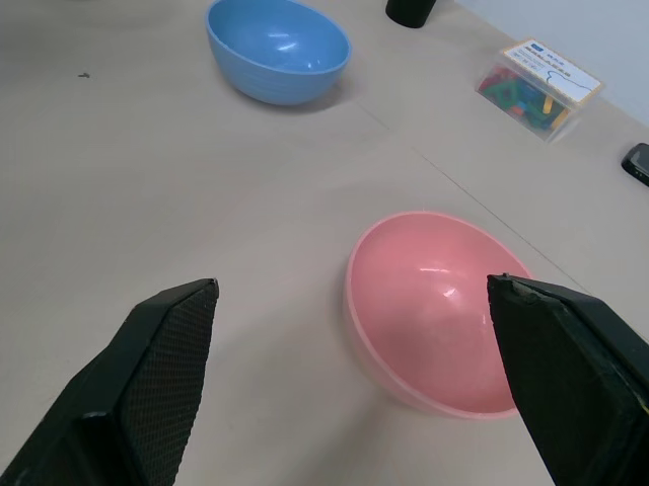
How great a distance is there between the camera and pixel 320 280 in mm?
285

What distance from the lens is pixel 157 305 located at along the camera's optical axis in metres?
0.08

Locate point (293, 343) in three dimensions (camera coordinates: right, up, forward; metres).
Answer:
(-0.016, -0.064, 0.254)

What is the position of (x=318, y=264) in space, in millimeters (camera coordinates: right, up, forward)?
(0, -16, 293)

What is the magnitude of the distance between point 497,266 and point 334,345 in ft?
0.45

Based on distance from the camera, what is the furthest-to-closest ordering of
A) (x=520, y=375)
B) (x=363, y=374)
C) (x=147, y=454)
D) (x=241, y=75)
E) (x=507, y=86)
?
(x=507, y=86), (x=241, y=75), (x=363, y=374), (x=520, y=375), (x=147, y=454)

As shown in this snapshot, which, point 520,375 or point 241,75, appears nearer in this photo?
point 520,375

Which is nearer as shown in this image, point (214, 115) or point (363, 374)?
point (363, 374)

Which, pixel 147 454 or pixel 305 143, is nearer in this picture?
pixel 147 454

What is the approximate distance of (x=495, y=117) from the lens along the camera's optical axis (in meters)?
0.49

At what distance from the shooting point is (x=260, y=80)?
338 millimetres

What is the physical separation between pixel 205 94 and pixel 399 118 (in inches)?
7.91

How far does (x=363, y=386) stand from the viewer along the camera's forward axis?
250 mm

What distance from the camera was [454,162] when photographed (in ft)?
1.36

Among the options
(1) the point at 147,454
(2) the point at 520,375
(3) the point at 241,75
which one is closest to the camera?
(1) the point at 147,454

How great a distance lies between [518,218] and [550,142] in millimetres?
167

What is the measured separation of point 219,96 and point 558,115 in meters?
0.39

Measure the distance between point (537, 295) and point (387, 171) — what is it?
0.31 meters

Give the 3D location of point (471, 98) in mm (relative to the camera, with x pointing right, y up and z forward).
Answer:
(190, 181, 500)

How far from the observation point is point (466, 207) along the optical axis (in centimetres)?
37.9

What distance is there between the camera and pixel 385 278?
28.6 centimetres

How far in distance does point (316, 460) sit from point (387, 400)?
57 millimetres

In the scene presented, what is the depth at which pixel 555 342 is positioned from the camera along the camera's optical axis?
7.1 cm
